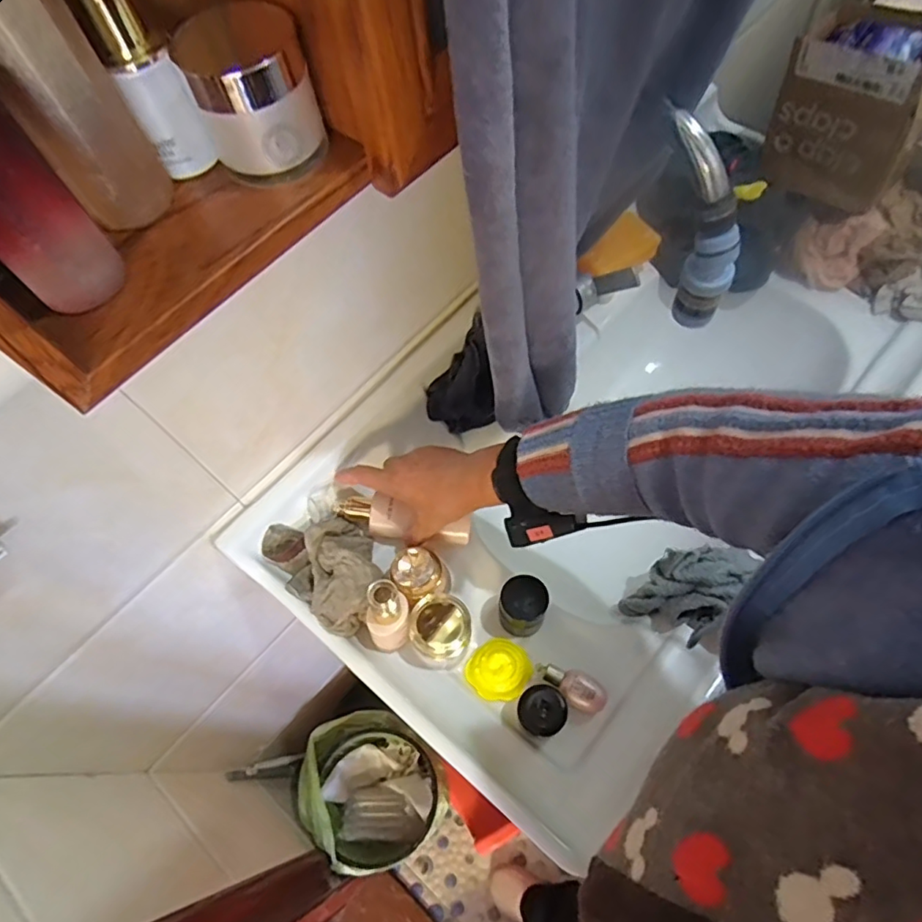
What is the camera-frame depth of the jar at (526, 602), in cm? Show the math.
Edge pixels: (523, 575), (523, 638)
Physical size across the line of sight ≈ 6.5 cm
Size in the image = 638 − 575 = 63 px
Focal length ≈ 570 px
Depth = focal length × physical size ÷ size in the image = 570 × 6.5 ÷ 63 = 58.8 cm
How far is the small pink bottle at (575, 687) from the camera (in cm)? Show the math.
Edge pixels: (540, 665), (593, 715)
Physical size across the line of sight ≈ 7.4 cm
Size in the image = √((593 − 540)² + (715 − 665)²) = 73 px
Depth = focal length × physical size ÷ size in the image = 570 × 7.4 ÷ 73 = 57.8 cm
